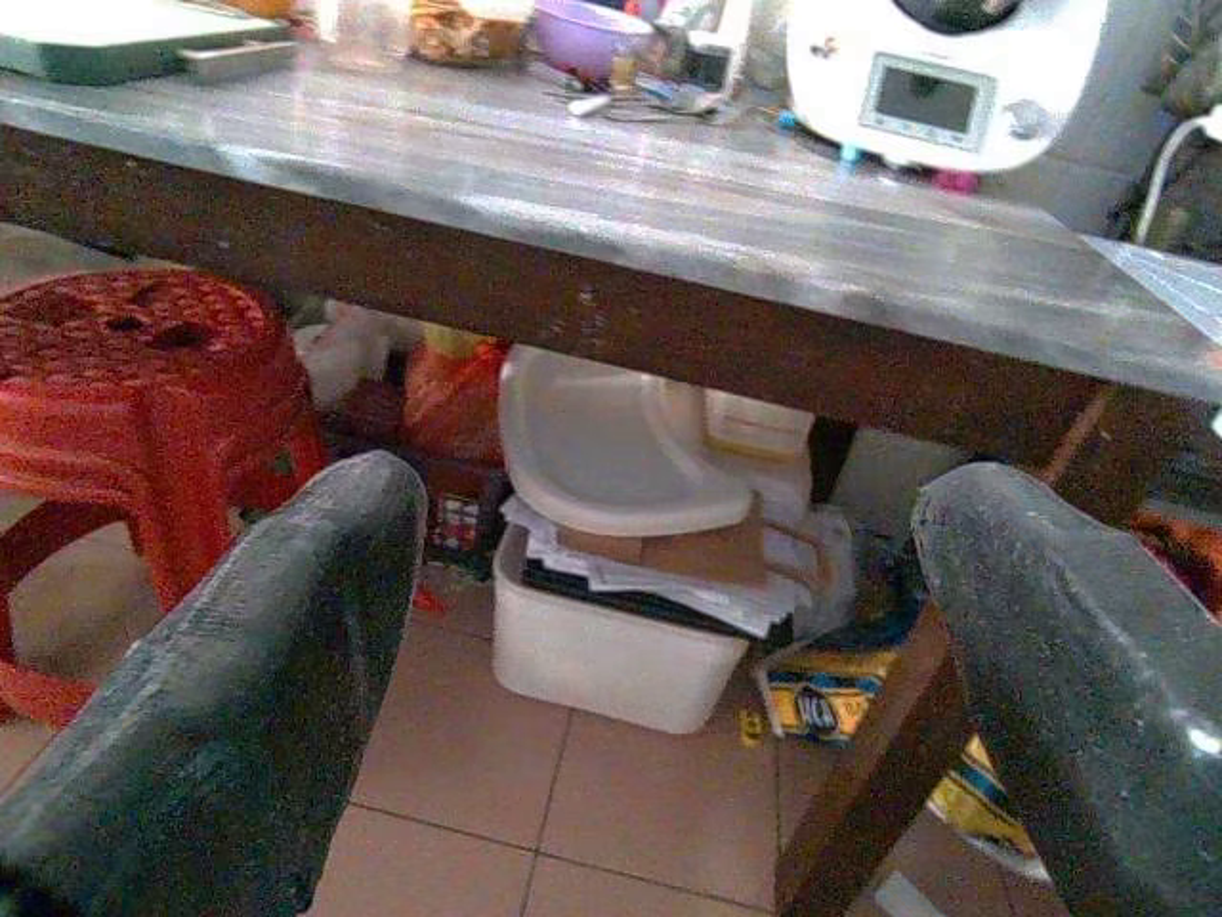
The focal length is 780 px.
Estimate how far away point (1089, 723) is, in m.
0.067
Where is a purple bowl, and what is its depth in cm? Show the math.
Position in the image: (579, 33)
Edge pixels: (535, 26), (635, 54)
Size in pixels = sqrt((635 - 535)^2 + (54 - 26)^2) = 104 px
True size ≈ 11.0 cm
Depth = focal length * true size / size in pixels = 780 * 11.0 / 104 = 82.5 cm
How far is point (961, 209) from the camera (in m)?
0.664
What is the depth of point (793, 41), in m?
0.749
